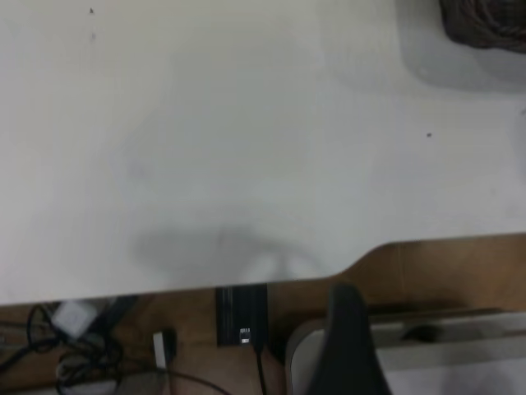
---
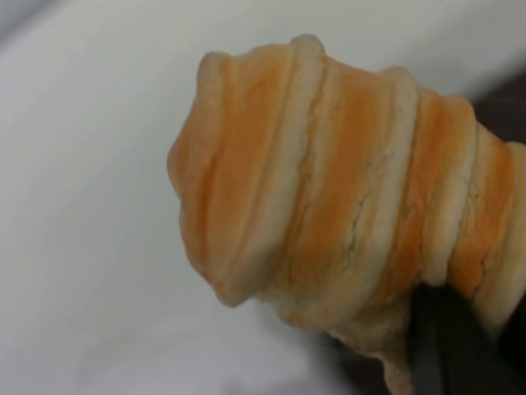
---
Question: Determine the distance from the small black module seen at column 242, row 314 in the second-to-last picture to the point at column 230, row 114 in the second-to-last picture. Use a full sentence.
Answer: The vector from the small black module seen at column 242, row 314 in the second-to-last picture to the point at column 230, row 114 in the second-to-last picture has a length of 91.7 cm.

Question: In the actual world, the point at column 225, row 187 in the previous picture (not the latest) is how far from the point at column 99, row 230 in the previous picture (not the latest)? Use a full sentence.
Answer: A string stretched from the point at column 225, row 187 in the previous picture (not the latest) to the point at column 99, row 230 in the previous picture (not the latest) would measure 10.8 cm.

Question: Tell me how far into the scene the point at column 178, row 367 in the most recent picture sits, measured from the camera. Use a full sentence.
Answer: The scene depth at the point at column 178, row 367 in the most recent picture is 28.9 cm.

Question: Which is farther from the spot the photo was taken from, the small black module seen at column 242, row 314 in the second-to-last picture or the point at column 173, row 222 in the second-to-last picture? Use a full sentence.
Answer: When the small black module seen at column 242, row 314 in the second-to-last picture and the point at column 173, row 222 in the second-to-last picture are compared by camera distance, the farther is the small black module seen at column 242, row 314 in the second-to-last picture.

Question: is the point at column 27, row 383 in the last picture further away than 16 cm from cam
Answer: Yes.

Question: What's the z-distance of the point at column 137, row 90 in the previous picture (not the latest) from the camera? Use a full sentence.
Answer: The z-distance from the camera to the point at column 137, row 90 in the previous picture (not the latest) is 41.9 cm.

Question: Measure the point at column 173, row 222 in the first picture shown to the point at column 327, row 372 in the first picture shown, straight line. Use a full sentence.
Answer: A string stretched from the point at column 173, row 222 in the first picture shown to the point at column 327, row 372 in the first picture shown would measure 34.1 cm.

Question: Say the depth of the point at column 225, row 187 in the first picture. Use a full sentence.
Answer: Measured from the camera, the point at column 225, row 187 in the first picture is 42.1 cm away.

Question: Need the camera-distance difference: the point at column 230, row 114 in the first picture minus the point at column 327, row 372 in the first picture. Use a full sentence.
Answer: Relative to the point at column 327, row 372 in the first picture, the point at column 230, row 114 in the first picture is further back by 33.6 cm.

